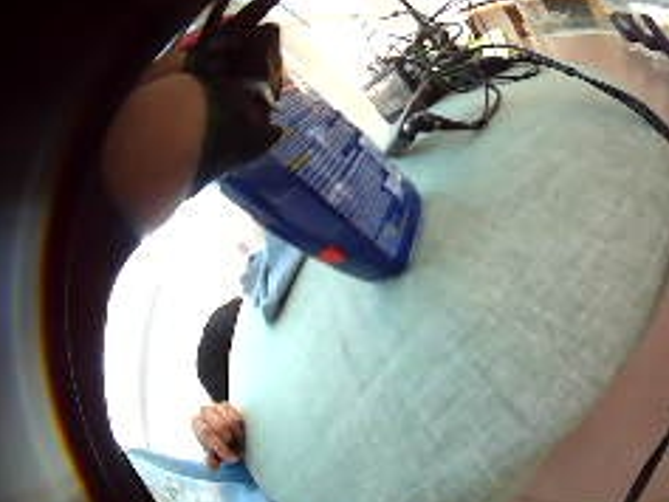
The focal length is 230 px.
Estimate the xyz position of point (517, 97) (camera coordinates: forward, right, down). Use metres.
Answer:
(0.137, 0.143, -0.156)

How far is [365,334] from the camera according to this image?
0.113m

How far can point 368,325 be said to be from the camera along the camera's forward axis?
11.5cm

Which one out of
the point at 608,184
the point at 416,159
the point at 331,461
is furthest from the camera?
the point at 416,159

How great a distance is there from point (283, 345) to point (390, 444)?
0.162m

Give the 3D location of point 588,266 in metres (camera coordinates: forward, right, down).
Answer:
(0.037, 0.071, 0.001)

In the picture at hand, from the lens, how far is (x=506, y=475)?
0.026 metres

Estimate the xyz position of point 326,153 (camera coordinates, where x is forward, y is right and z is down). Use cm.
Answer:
(11.8, -0.8, -5.0)

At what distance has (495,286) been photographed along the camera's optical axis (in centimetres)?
6.5

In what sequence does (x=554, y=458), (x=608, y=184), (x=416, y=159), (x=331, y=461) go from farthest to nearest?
1. (x=416, y=159)
2. (x=331, y=461)
3. (x=608, y=184)
4. (x=554, y=458)

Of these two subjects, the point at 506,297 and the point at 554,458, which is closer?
the point at 554,458

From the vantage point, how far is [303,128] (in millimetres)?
114

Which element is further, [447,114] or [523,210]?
[447,114]

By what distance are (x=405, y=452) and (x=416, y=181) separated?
172mm

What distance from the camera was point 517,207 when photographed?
0.074 metres

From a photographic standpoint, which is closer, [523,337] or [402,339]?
[523,337]

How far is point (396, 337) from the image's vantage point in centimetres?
9.3

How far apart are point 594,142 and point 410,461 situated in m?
0.162

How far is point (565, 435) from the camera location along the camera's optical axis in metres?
0.020

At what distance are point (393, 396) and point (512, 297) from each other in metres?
0.059

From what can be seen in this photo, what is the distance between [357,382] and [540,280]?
0.090 m

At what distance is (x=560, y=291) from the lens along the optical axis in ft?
0.139

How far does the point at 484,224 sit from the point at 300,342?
15.7cm
